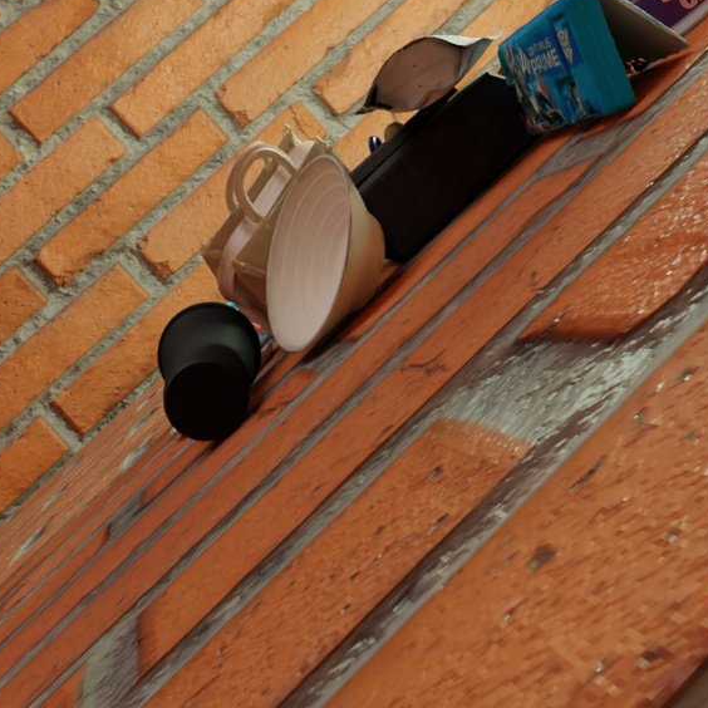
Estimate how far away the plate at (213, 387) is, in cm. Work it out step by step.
Edge pixels: (212, 344), (212, 441)
Real size parallel to the image plane ≈ 10.9 cm
Size in the image = 441 - 344 = 97 px
Focal length ≈ 1150 px
Depth = focal length × real size / size in the image = 1150 × 10.9 / 97 = 129.2 cm
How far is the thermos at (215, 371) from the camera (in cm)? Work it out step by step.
Edge pixels: (209, 302), (209, 441)
Real size parallel to the image plane ≈ 13.1 cm
Size in the image = 441 - 302 = 139 px
Depth = focal length × real size / size in the image = 1150 × 13.1 / 139 = 108.4 cm
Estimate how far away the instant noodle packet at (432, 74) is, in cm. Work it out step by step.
Edge pixels: (354, 113), (493, 39)
Real size parallel to the image plane ≈ 15.4 cm
Size in the image = √((493 - 354)² + (113 - 39)²) = 157 px
Depth = focal length × real size / size in the image = 1150 × 15.4 / 157 = 112.8 cm
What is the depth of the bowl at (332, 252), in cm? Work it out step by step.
Edge pixels: (340, 160), (288, 352)
Real size parallel to the image plane ≈ 17.6 cm
Size in the image = √((340 - 288)² + (352 - 160)²) = 199 px
Depth = focal length × real size / size in the image = 1150 × 17.6 / 199 = 101.7 cm
